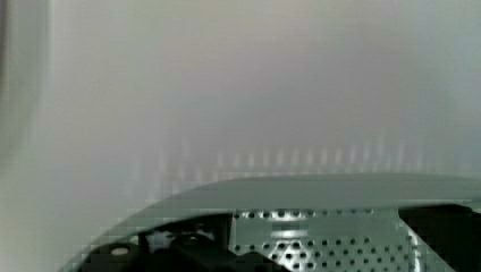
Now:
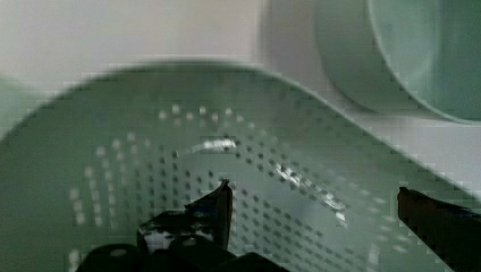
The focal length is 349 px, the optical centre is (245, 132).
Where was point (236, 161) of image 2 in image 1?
out of view
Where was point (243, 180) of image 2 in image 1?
out of view
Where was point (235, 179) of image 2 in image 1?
out of view
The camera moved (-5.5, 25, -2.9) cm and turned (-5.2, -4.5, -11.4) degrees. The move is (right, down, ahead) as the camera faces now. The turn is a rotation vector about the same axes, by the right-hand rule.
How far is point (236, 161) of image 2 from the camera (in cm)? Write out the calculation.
Same point in image 1: out of view, so can't triangulate
Depth by eye ≈ 22.5 cm
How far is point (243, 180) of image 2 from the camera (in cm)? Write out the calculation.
Same point in image 1: out of view, so can't triangulate
Depth by eye ≈ 22.5 cm
